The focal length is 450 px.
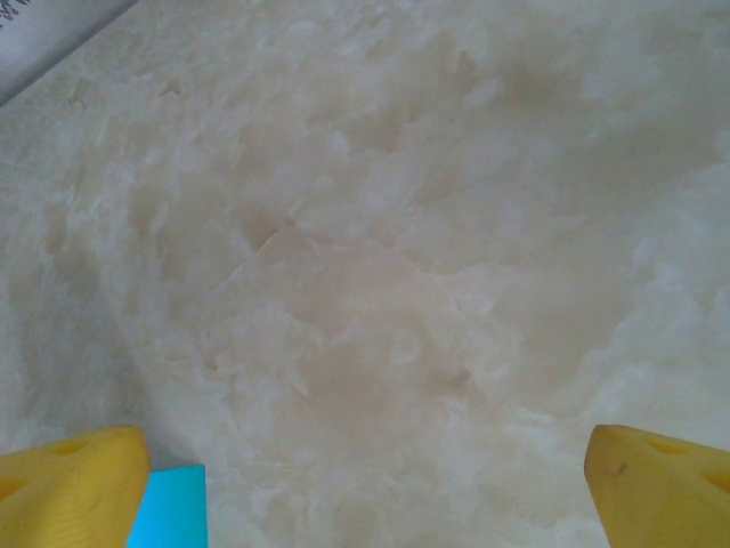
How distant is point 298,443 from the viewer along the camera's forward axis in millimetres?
227

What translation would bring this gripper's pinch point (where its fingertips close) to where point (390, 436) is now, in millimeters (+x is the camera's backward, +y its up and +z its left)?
(-108, -35, -11)

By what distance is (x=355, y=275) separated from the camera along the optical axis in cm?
22.6

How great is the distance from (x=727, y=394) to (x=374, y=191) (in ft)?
0.535

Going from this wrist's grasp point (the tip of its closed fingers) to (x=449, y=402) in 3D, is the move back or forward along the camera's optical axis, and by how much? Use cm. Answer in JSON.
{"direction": "forward", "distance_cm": 9.7}

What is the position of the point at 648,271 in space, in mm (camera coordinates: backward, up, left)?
(-160, 3, -102)

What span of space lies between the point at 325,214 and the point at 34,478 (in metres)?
0.189

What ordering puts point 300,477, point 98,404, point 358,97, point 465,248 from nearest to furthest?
point 465,248 < point 300,477 < point 358,97 < point 98,404

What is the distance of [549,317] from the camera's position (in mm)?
175

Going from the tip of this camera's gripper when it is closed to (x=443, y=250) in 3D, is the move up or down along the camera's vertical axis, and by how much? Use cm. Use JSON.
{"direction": "up", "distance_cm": 4.8}

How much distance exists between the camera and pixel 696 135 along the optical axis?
16.0 cm

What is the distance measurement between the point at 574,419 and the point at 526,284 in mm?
54

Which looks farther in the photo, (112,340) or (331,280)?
(112,340)

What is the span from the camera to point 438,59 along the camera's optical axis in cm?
22.3

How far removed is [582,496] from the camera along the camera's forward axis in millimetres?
159

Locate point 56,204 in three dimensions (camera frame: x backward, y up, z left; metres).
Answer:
(-0.415, 0.069, 0.289)

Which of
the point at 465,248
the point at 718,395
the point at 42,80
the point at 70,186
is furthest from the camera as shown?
the point at 42,80

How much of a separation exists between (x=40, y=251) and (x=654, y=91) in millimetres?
486

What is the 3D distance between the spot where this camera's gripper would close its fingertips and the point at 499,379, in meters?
0.103

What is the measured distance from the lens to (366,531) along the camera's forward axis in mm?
199

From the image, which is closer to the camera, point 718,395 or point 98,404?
point 718,395

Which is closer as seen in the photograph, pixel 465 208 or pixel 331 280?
pixel 465 208

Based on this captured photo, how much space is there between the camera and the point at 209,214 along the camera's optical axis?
29.5 cm

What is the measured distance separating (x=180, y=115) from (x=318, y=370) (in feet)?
0.747

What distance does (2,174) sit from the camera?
1.642ft

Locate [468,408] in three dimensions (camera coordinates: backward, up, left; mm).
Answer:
(-185, -53, -43)
